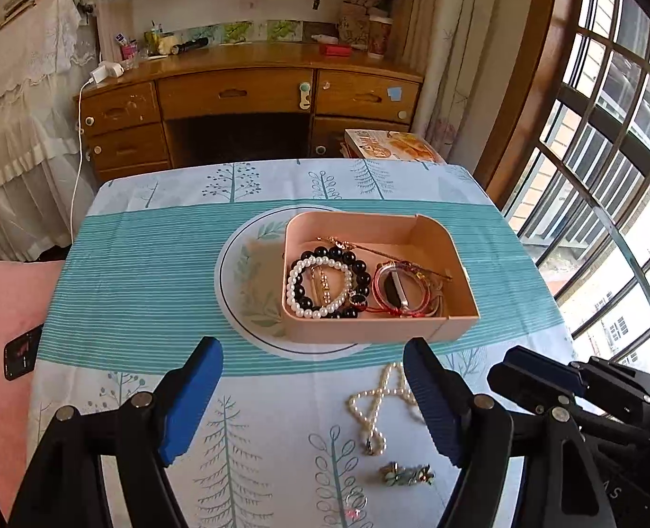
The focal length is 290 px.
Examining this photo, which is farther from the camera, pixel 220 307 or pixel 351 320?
pixel 220 307

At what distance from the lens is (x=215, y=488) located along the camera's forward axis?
166mm

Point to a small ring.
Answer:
(355, 501)

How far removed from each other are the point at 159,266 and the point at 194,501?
246mm

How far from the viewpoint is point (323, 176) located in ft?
1.389

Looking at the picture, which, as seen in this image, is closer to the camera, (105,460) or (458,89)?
(105,460)

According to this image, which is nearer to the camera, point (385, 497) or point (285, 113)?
point (385, 497)

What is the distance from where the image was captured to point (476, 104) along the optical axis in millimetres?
730

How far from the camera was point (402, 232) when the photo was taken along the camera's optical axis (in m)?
0.329

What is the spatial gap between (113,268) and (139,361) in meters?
0.132

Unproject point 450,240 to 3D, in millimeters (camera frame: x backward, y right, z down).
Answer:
(-292, 136, -26)

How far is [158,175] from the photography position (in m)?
0.397

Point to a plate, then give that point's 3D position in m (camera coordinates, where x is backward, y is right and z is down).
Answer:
(236, 287), at (-0.287, -0.090, 0.024)

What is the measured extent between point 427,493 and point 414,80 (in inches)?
38.44

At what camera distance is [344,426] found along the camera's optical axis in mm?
213

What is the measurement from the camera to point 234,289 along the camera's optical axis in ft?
0.936

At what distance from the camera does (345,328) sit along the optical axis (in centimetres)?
23.5

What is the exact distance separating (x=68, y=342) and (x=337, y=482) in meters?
0.301

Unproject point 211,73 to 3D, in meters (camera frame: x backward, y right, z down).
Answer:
(-0.676, -0.325, -0.566)
